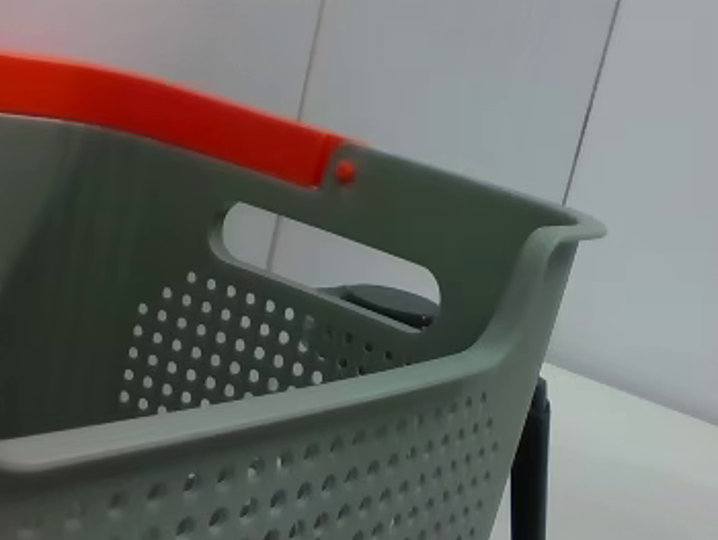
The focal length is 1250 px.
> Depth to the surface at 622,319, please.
Approx. 989 mm
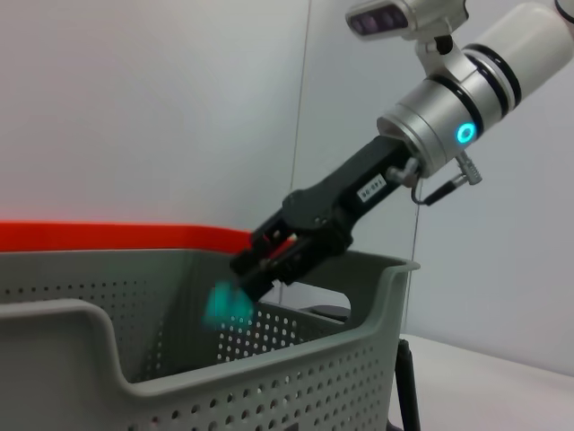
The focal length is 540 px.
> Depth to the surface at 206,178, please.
Approx. 578 mm
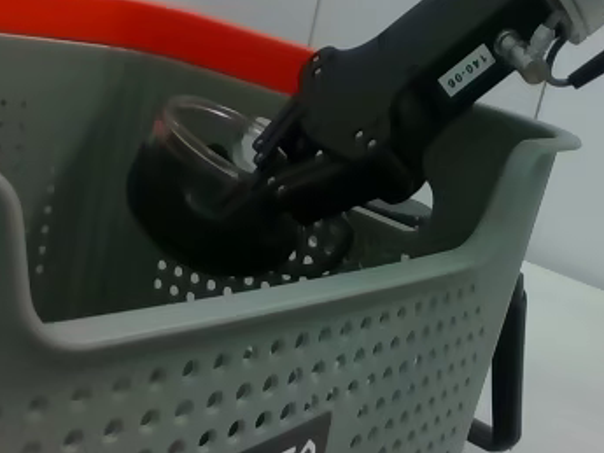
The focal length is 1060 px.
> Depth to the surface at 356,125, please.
Approx. 388 mm
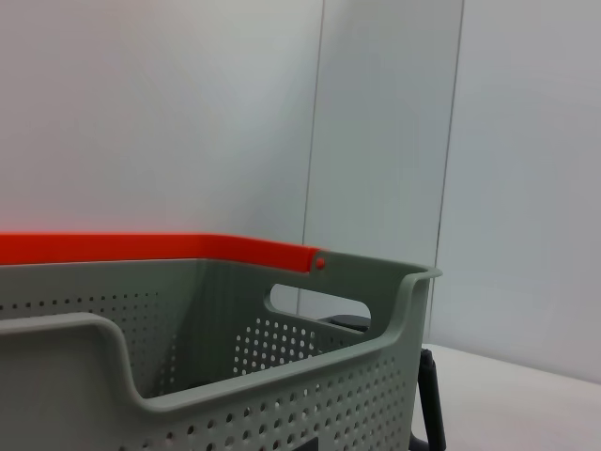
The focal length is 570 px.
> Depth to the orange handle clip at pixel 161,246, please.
Approx. 510 mm
